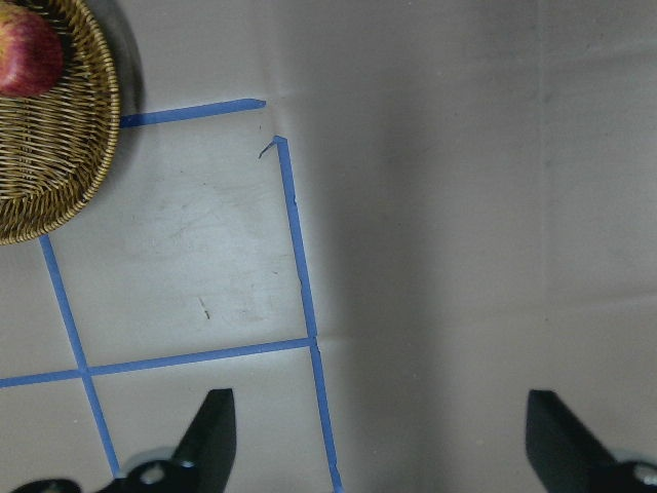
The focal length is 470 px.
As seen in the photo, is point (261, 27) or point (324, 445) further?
point (324, 445)

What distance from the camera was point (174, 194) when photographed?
0.441 metres

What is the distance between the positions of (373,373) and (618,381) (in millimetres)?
262

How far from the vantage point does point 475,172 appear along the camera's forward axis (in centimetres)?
44.4

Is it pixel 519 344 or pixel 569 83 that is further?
pixel 519 344

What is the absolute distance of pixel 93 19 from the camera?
14.51 inches

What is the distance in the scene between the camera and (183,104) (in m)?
0.422

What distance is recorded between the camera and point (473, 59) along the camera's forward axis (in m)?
0.419

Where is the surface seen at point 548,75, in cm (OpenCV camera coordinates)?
(19.3, -15.3, 42.5)

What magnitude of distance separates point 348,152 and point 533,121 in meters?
0.171

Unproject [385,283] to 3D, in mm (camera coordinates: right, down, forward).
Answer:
(52, 38, 469)

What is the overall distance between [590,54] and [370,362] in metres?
0.354

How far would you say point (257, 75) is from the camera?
0.418 metres

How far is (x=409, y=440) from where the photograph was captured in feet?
1.685

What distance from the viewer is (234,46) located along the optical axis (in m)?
0.411

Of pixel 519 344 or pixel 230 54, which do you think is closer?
pixel 230 54

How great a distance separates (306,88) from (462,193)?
0.569ft
